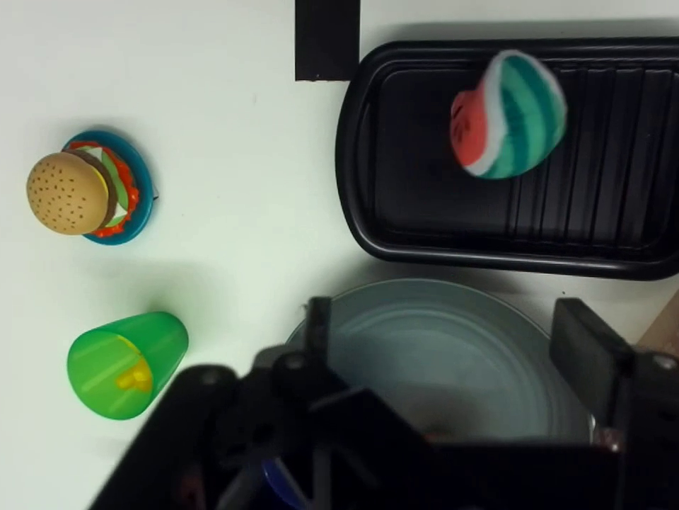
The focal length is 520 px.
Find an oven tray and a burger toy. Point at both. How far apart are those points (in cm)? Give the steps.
Oven tray: pixel (439, 206), depth: about 40.1 cm
Burger toy: pixel (79, 191), depth: about 40.2 cm
Difference in the image plane: about 27.9 cm
Depth difference = 40.2 - 40.1 = 0.1 cm
Total distance = sqrt(difference in the image plane^2 + depth difference^2) = sqrt(27.9^2 + 0.1^2) = 27.9 cm
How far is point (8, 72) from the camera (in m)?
0.464
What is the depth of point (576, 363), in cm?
14.5
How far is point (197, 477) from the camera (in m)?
0.088
